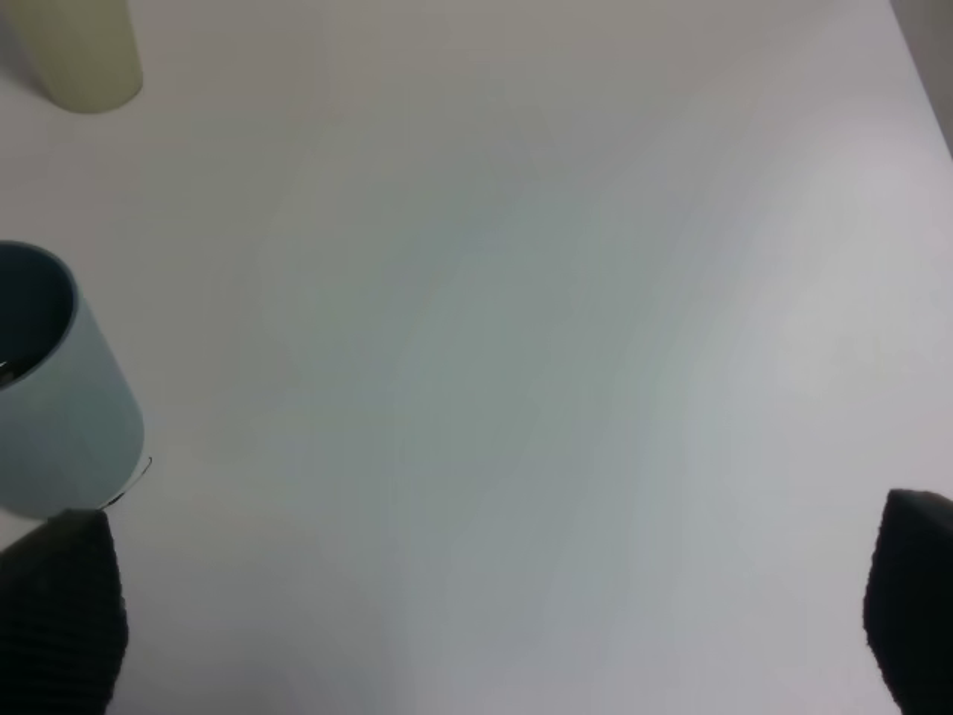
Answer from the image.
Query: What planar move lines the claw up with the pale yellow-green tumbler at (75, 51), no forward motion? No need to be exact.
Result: Left by 171 mm, up by 43 mm
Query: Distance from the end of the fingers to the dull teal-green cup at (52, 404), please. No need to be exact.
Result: 179 mm
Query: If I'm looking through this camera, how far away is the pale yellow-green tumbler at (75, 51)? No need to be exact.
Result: 405 mm
